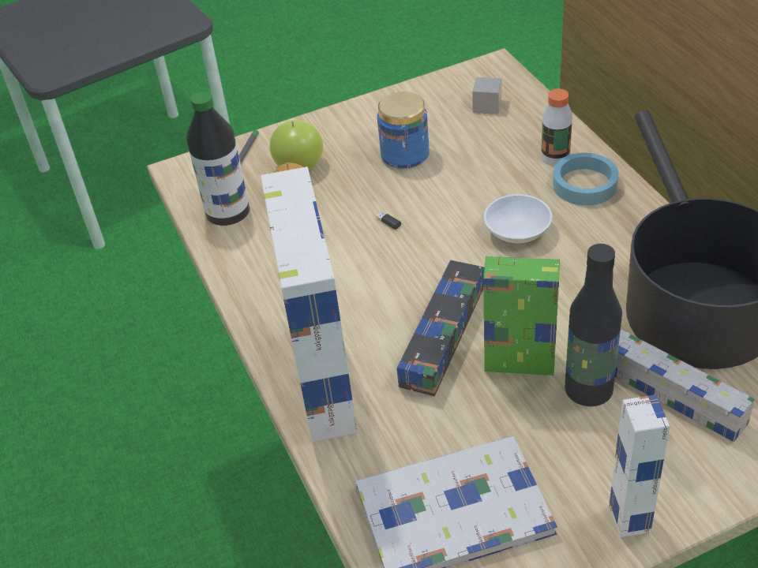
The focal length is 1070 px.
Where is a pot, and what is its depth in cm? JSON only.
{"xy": [694, 269], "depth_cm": 146.6}
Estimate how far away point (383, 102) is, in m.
1.642
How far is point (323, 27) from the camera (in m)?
3.238
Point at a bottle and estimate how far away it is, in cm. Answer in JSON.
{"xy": [216, 163], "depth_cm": 153.4}
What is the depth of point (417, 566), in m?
1.159
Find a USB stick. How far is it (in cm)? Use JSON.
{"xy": [388, 220], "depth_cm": 158.0}
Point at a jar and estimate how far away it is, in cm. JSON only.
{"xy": [403, 129], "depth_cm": 162.1}
